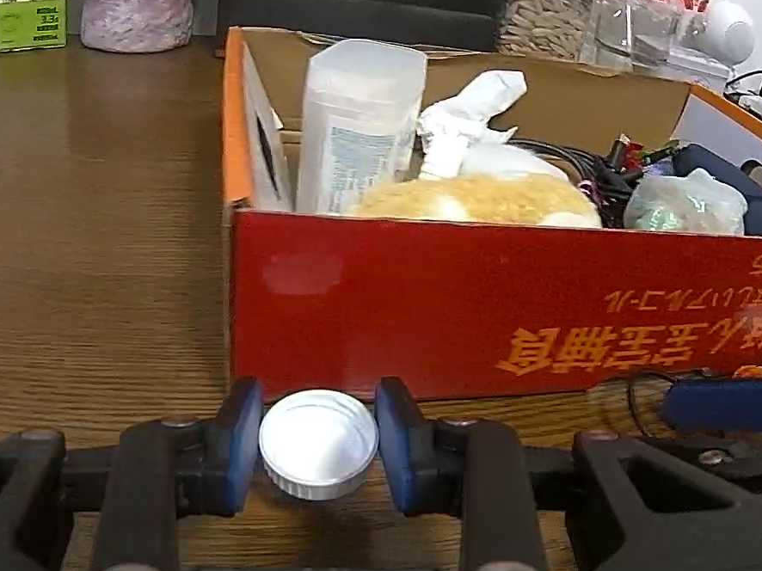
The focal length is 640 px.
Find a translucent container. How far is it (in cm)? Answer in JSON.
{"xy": [361, 125], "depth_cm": 25.4}
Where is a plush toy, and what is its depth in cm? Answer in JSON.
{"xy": [482, 202], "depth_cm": 22.3}
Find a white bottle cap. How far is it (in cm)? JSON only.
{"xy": [318, 456], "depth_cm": 13.6}
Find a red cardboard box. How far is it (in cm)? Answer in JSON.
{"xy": [499, 314], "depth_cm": 18.9}
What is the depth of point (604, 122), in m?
0.41
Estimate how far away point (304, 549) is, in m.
0.16
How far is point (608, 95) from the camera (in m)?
0.40
